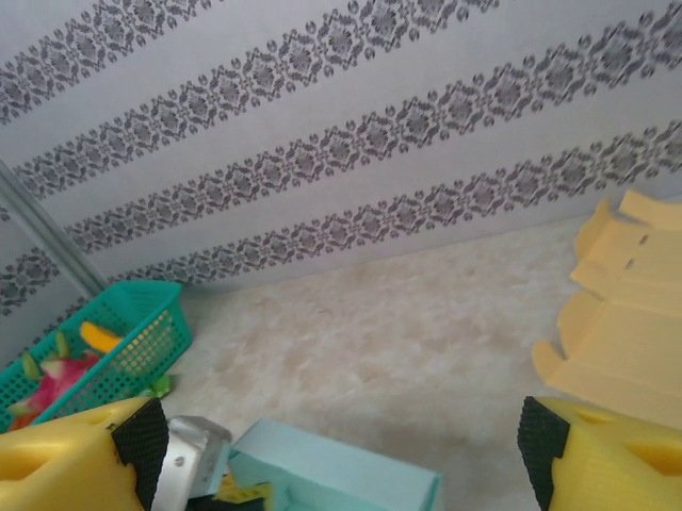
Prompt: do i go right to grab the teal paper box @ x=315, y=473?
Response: nope

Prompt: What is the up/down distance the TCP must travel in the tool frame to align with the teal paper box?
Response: 17.9 centimeters down

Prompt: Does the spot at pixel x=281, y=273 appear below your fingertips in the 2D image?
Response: nope

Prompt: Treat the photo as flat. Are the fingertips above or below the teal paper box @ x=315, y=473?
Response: above

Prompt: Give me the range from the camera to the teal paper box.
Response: around 28.0 centimeters

